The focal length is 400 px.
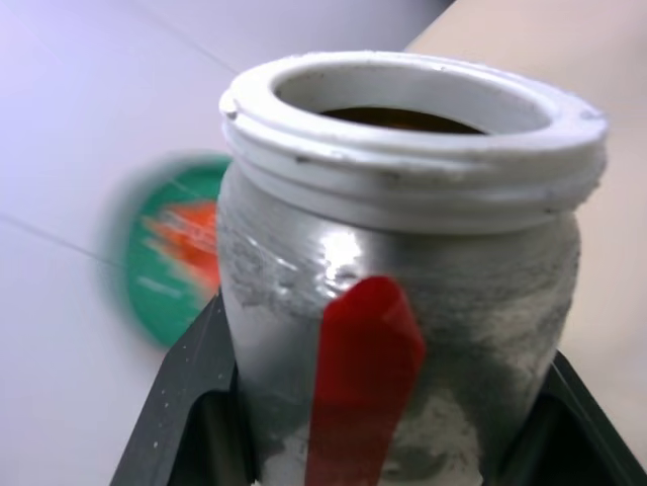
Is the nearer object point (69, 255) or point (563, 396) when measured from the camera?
point (563, 396)

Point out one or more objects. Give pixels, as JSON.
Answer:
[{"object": "jar", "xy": [404, 284]}]

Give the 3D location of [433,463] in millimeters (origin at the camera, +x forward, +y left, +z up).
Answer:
(60, -17, -33)

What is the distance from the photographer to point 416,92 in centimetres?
6.6

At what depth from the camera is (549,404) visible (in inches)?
2.42

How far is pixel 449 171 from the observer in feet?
0.206

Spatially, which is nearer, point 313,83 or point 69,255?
point 313,83

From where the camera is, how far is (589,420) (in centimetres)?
5.9

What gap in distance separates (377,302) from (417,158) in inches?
0.91

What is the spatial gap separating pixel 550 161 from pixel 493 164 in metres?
0.014

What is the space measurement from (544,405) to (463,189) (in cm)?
3.6

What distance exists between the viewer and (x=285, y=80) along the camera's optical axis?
0.061 metres

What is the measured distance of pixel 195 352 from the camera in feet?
0.207

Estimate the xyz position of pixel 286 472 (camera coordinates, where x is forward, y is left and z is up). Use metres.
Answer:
(0.062, 0.006, -0.036)

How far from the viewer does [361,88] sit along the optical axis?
65mm

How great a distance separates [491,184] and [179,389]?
58 millimetres

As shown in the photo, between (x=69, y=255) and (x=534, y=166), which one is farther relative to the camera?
(x=69, y=255)

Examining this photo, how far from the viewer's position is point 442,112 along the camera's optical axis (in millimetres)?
66
